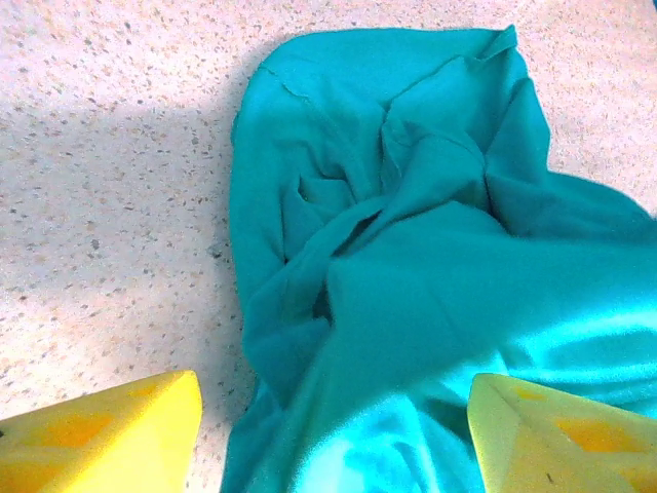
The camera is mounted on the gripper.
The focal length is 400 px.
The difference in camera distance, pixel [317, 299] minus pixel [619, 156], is -231 mm.
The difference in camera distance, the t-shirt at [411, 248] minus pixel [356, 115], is -79 mm.
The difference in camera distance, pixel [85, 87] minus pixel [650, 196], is -206 mm.
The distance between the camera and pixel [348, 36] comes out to 307 mm.
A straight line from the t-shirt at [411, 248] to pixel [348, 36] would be 200 mm long.
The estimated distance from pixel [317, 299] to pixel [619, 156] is 415 mm.
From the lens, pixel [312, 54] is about 277 mm away.
